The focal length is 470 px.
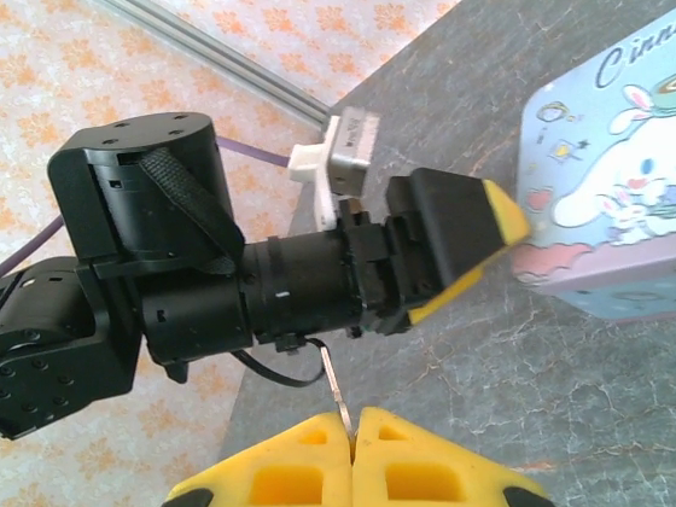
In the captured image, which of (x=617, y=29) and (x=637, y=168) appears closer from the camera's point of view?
(x=637, y=168)

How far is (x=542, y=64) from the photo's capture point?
0.405m

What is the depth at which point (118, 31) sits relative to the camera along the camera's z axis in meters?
0.795

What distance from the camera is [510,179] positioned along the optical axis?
38.7cm

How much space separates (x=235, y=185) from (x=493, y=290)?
60.4 centimetres

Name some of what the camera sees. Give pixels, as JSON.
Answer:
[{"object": "key", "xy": [339, 406]}]

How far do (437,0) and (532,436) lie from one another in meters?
0.571

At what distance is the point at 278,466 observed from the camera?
71 millimetres

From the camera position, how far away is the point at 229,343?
24.3 cm

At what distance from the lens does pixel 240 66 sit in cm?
86.4

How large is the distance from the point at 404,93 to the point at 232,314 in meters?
0.486

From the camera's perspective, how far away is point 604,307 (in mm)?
242

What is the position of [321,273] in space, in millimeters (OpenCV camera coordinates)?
(-8, 10, 240)

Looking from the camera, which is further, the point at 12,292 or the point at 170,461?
the point at 170,461

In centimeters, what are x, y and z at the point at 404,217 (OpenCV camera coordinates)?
(3.2, -1.7, 22.4)

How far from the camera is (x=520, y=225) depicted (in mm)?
226

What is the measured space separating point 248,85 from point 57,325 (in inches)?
29.85

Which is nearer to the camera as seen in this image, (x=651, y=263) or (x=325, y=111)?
(x=651, y=263)
